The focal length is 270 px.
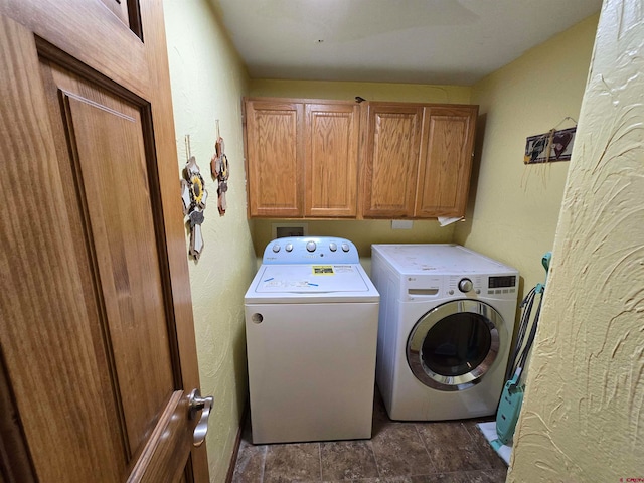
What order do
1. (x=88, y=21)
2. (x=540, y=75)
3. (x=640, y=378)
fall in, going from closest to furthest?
(x=88, y=21), (x=640, y=378), (x=540, y=75)

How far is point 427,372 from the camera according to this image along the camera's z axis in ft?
5.20

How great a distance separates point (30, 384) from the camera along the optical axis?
26cm

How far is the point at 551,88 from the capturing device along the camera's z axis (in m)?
1.37

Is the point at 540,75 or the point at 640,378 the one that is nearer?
the point at 640,378

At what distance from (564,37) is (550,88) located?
8.4 inches

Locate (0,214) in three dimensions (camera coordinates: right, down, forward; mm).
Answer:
(-284, -24, 237)

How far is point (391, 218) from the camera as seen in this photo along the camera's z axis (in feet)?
6.21

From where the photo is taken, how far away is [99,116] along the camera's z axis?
1.24 ft

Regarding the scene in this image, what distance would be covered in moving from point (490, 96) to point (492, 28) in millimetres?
618

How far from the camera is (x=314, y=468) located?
1425 millimetres

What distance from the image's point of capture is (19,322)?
254mm

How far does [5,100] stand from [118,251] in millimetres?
220

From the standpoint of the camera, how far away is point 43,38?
0.91ft

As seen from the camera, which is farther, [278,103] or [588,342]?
[278,103]

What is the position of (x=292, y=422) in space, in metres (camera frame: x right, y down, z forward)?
(-0.17, 1.03, 1.52)

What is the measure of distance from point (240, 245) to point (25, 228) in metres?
1.42

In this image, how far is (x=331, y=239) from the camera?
196 centimetres

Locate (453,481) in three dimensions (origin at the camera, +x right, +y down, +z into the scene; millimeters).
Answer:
(674, 1232, 1378)

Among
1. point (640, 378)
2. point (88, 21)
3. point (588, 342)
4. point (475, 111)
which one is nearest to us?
point (88, 21)

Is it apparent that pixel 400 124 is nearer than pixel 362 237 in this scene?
Yes

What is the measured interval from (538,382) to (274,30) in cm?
170

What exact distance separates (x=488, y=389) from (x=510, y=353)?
26cm
